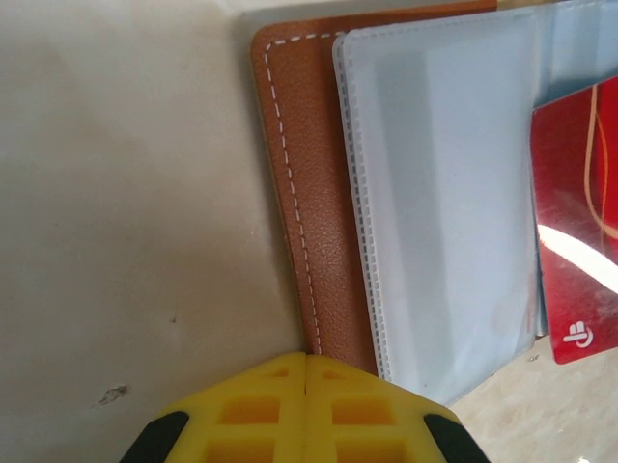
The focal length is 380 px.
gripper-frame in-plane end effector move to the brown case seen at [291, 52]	Left 0 cm / up 7 cm.
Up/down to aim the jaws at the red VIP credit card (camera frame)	Up.
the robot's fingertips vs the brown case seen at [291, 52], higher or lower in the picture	Lower.
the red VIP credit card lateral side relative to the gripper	Right.
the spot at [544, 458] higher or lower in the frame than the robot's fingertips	Lower.
